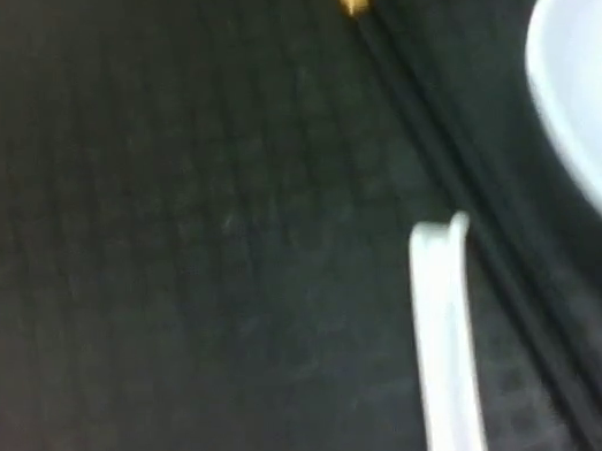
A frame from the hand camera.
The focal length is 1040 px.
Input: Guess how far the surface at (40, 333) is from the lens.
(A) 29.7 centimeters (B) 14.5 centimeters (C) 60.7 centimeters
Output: (A) 29.7 centimeters
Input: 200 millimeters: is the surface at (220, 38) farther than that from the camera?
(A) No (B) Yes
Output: (B) Yes
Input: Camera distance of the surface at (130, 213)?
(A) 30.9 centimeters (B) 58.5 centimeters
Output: (A) 30.9 centimeters
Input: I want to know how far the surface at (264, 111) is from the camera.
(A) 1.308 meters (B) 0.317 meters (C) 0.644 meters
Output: (B) 0.317 meters
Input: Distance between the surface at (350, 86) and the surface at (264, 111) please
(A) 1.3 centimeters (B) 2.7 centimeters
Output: (B) 2.7 centimeters
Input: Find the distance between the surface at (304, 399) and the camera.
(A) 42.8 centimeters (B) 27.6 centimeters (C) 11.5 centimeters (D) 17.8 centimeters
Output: (B) 27.6 centimeters
